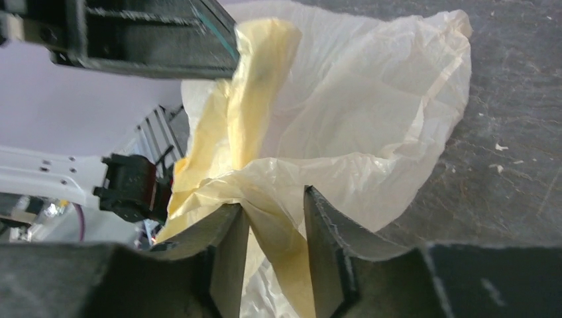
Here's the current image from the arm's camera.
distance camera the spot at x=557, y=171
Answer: Relative to the camera, the spot at x=557, y=171 sits at a depth of 27.8cm.
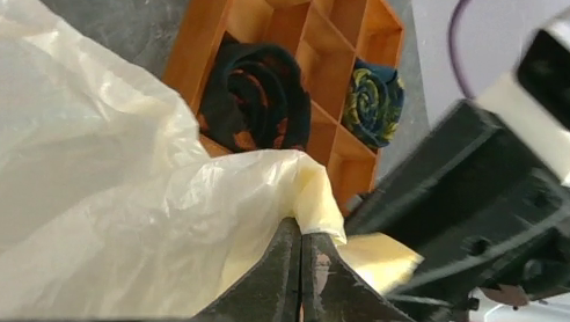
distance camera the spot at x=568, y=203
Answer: Relative to the camera, the spot at x=568, y=203 sits at a depth of 20.4cm.
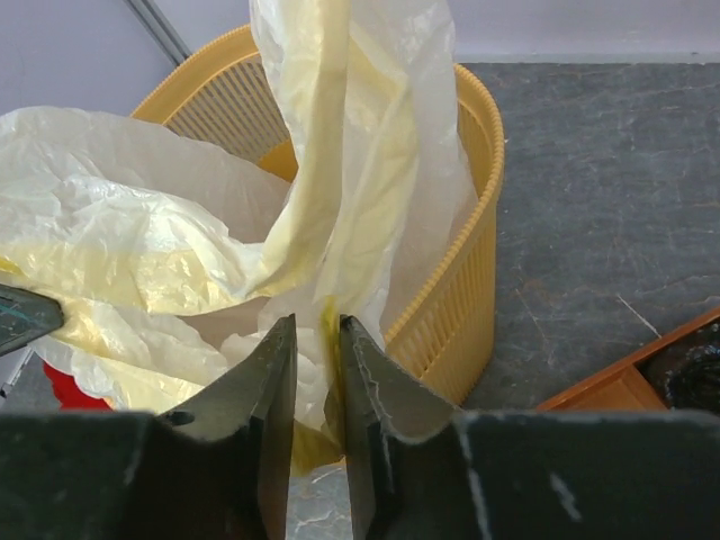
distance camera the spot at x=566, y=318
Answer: Relative to the camera, the spot at x=566, y=318 sits at a depth of 47.5cm.
